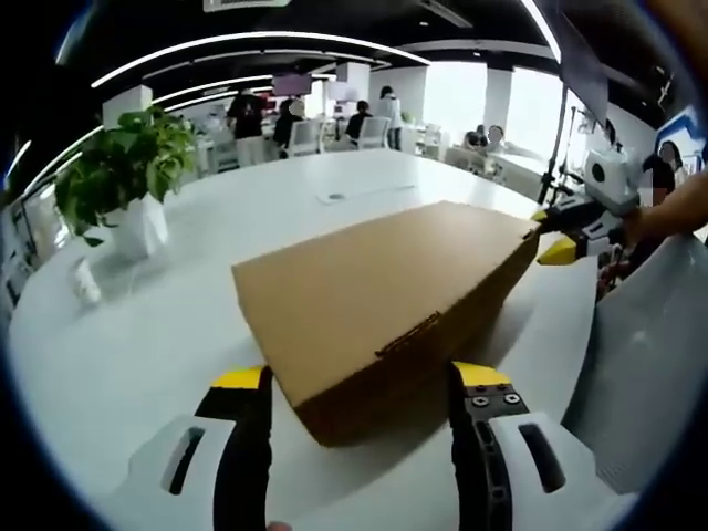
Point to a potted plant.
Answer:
(115, 172)

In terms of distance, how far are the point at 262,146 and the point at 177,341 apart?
2761mm

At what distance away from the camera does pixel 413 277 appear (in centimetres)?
14.5

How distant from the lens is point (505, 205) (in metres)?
0.623

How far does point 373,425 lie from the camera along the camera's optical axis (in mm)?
168

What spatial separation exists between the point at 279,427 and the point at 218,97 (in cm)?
727.2

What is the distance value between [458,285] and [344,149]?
351.6 cm

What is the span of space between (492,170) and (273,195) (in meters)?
3.615

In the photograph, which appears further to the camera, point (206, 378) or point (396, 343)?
point (206, 378)

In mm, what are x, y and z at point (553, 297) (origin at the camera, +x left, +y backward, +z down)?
(-325, -296, 57)

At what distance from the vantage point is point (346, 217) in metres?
0.475

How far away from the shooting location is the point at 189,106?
12.766 feet

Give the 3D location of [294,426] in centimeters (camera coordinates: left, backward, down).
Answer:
(5.8, -16.2, 14.1)

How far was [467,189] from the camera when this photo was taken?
69.9 centimetres

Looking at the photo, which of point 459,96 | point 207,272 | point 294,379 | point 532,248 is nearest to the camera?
point 294,379

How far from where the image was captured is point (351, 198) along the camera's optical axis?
1.838 feet

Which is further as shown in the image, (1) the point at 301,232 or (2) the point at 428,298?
(1) the point at 301,232

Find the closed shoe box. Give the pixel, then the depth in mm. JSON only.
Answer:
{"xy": [377, 289], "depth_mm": 137}

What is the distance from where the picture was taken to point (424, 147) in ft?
14.087
